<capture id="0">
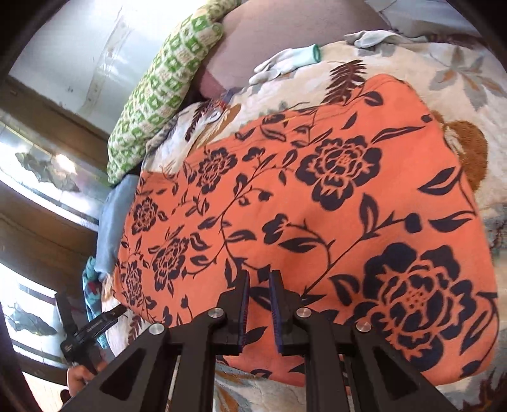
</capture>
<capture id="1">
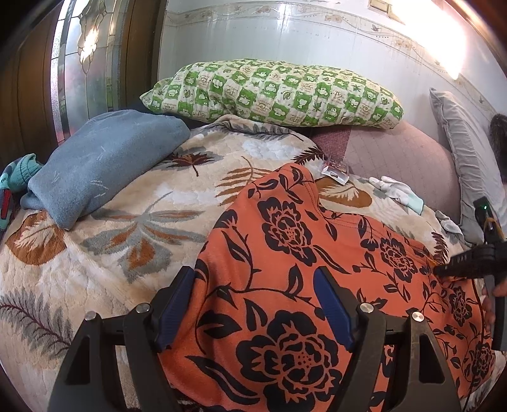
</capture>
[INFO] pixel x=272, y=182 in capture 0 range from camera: 18 cm.
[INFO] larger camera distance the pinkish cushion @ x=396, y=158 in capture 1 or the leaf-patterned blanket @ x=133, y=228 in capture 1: The pinkish cushion.
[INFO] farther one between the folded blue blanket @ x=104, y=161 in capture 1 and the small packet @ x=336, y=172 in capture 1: The small packet.
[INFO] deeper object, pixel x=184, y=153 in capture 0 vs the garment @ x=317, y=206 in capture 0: Pixel x=184, y=153 in capture 0.
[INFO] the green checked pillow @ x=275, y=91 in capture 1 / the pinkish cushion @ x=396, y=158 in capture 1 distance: 36 cm.
